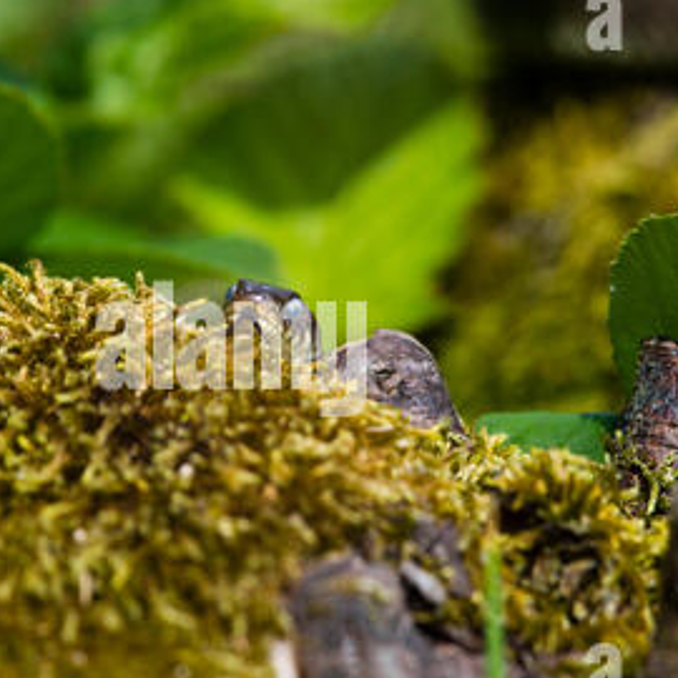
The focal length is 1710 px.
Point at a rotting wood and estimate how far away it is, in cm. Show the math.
Location: (674, 418)
Endpoints: (671, 340), (676, 478)
Size in pixels = √((676 - 671)² + (478 - 340)²) = 138 px
Actual size ≈ 2.2 cm
Depth = focal length · actual size / size in pixels = 1710 · 2.2 / 138 = 27.3 cm
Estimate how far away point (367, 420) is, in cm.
25.8
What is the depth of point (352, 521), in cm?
24.5
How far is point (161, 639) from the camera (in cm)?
23.5
